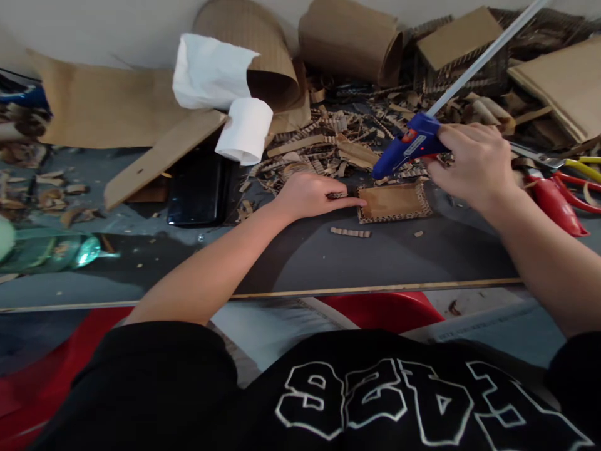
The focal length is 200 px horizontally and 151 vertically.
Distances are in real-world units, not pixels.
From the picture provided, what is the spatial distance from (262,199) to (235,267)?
14.6 centimetres

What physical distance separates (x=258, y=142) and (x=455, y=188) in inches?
11.91

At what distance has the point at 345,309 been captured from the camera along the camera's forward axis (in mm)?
491

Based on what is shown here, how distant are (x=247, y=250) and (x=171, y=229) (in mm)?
171

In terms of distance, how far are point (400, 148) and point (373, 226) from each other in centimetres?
13.7

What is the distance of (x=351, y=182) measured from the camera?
30.7 centimetres

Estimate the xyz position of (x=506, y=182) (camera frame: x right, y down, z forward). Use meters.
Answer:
(0.216, -0.061, 0.168)

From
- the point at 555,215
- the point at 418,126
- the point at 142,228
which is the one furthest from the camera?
the point at 142,228

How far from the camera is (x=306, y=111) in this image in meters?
0.33

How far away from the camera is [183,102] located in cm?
35.7

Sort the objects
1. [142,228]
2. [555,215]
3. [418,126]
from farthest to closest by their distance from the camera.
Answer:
[142,228] → [555,215] → [418,126]

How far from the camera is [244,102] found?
13.04 inches

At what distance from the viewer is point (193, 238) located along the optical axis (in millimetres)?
358

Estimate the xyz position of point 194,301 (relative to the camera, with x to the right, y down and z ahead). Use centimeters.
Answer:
(-11.8, 11.6, 25.5)

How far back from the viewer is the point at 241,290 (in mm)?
308

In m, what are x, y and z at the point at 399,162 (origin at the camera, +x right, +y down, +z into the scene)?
(0.118, -0.101, 0.216)

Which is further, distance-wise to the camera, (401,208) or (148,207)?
(148,207)

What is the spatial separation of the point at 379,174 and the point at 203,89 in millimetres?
322

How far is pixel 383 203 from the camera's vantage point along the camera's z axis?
27.5 cm

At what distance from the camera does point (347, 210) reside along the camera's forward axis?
30.0 centimetres

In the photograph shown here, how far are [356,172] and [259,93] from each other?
0.32m

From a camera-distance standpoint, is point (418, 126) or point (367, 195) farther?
point (367, 195)

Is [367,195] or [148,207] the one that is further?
[148,207]
